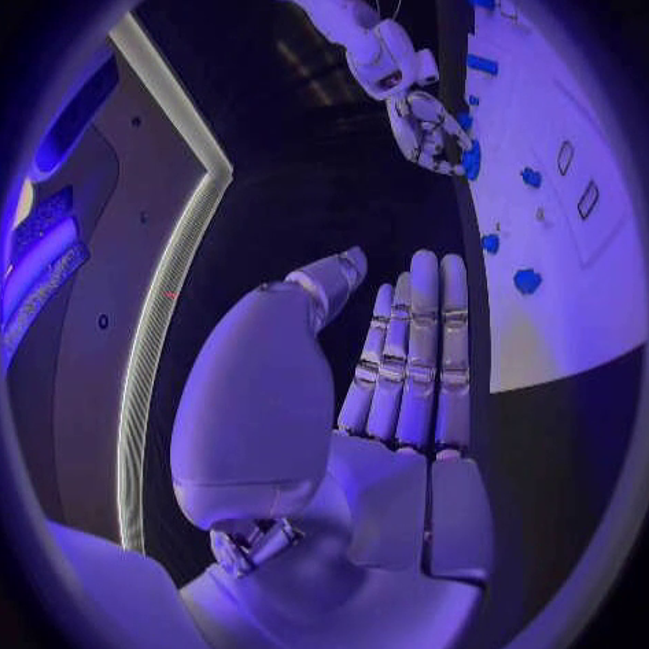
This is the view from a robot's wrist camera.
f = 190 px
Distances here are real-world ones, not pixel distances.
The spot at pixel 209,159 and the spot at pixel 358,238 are 160 centimeters apart.
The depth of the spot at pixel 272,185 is 107 centimeters.
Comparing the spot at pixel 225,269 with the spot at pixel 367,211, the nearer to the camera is the spot at pixel 367,211.
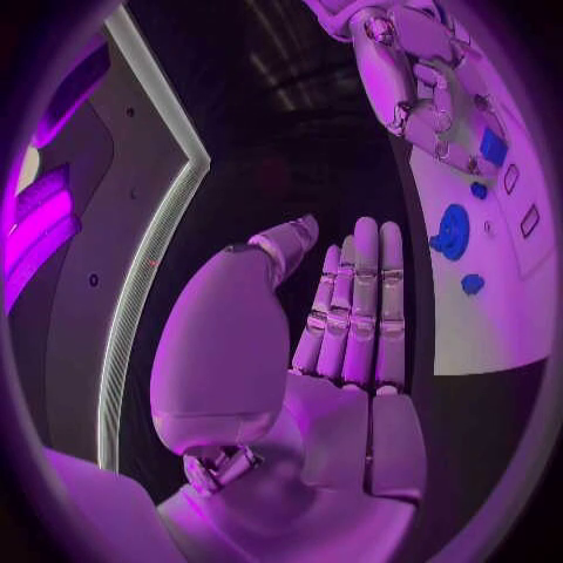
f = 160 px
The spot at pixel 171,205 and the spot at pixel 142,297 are 73 centimeters apart.
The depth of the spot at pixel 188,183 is 133 centimeters.
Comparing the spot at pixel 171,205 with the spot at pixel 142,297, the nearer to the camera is the spot at pixel 142,297.
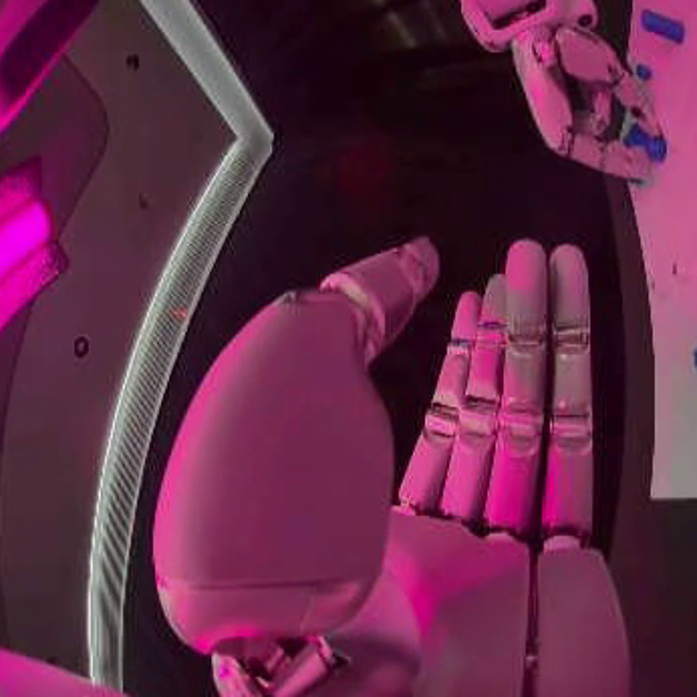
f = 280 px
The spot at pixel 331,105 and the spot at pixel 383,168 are 73 centimeters apart.
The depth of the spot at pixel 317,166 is 120 centimeters.
